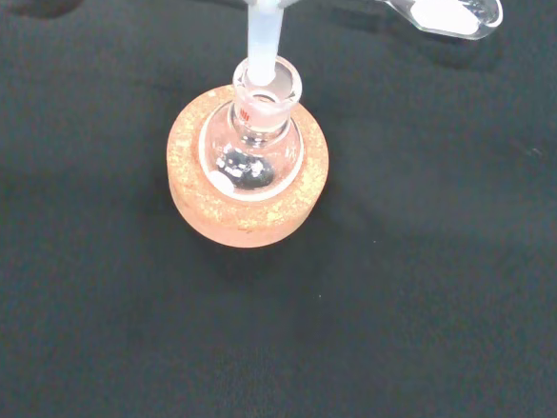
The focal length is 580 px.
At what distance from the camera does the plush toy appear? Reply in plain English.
I can't see the plush toy here.

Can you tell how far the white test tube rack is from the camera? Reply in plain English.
I can't tell, because I don't see any white test tube rack.

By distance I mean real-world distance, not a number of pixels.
How far from the point at (497, 377) is the point at (244, 194)? Reply in plain English.
They're about 6.1 inches apart.

